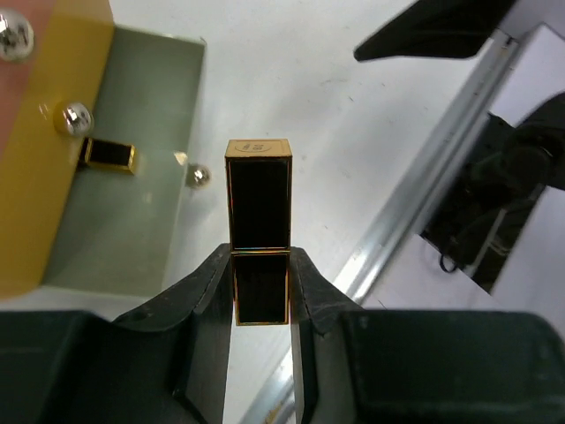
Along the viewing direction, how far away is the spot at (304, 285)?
About 9.7 centimetres
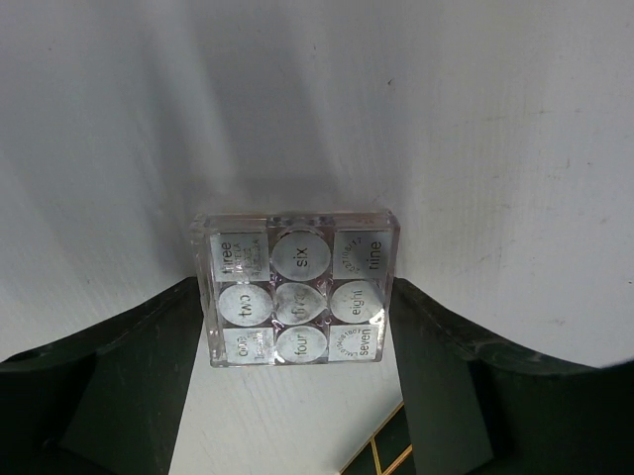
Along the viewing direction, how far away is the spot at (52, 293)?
About 14.8 centimetres
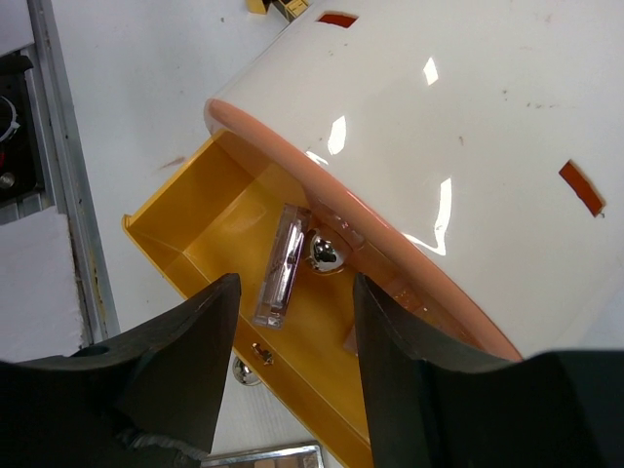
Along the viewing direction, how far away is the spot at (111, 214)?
About 42.2 centimetres
